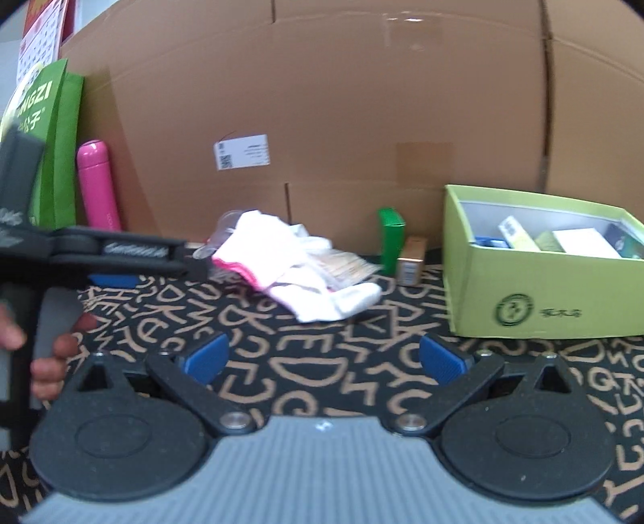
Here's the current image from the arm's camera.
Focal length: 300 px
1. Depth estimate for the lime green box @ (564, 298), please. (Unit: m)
0.195 metres from the camera.
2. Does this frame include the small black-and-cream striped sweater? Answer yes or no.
no
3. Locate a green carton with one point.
(391, 234)
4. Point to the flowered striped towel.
I can't find the flowered striped towel in this picture.
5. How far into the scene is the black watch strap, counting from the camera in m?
There isn't a black watch strap in this view.
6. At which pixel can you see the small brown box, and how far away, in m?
(411, 262), 0.312 metres
